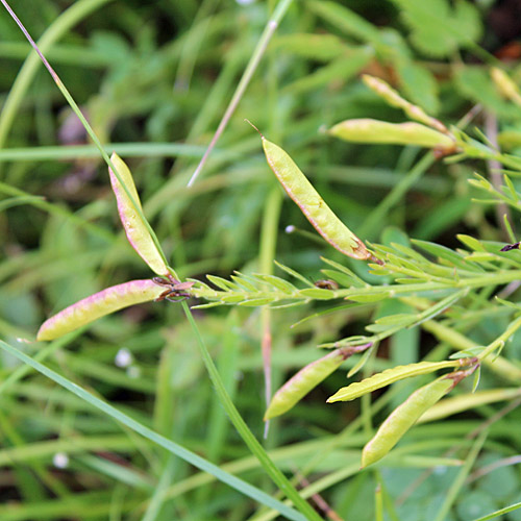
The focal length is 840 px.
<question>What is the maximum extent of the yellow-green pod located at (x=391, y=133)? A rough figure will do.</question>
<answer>1 inch</answer>
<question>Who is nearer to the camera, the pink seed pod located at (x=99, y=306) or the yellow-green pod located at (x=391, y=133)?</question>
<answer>The pink seed pod</answer>
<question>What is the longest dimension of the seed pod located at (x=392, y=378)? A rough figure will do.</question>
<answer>1 inch</answer>
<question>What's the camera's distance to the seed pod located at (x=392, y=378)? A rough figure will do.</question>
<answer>5 inches</answer>
